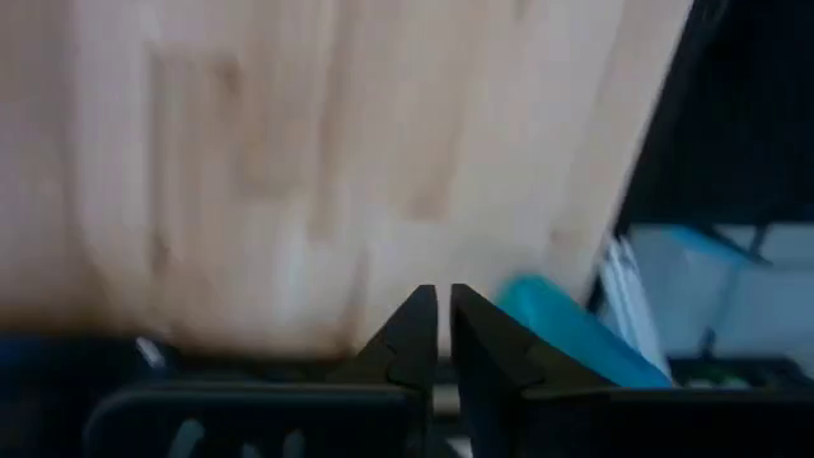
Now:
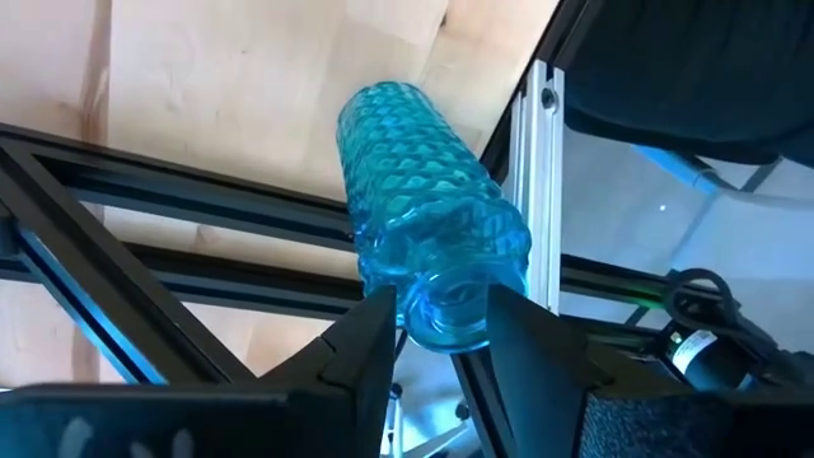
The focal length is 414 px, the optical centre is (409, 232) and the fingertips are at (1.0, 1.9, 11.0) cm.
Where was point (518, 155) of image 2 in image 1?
[614, 298]
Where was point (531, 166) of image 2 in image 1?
[625, 304]
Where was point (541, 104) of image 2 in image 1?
[622, 265]
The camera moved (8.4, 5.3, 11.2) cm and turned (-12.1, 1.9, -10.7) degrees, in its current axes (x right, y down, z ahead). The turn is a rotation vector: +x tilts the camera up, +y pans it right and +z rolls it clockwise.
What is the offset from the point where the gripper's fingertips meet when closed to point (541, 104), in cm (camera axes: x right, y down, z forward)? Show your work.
In image 1: (622, 265)
Lens distortion: small
With the camera's turn undone = (622, 265) rotated by (12.1, -1.9, 10.7) degrees = (603, 215)
Parallax in y = 215 - 104 = 111 px
Pixels from centre = 215 - 232 = -17 px
Depth = (focal length * move down - pixels from centre * move ahead) / parallax = (414 * 5.3 - (-17) * 11.2) / 111 = (2194.2 - (-190.4)) / 111 = 2384.6 / 111 = 21.5 cm
Right of the camera = (x - centre x) * depth / focal length = (541 - 409) * 21.5 / 414 = 6.9 cm
Down from the camera = (y - centre y) * depth / focal length = (104 - 232) * 21.5 / 414 = -6.6 cm
Offset = (right, down, depth) - fingertips = (6.9, -6.6, 21.5) - (1.0, 1.9, 11.0) = (5.9, -8.5, 10.5) cm
Would closing now pinch that exact spot? no
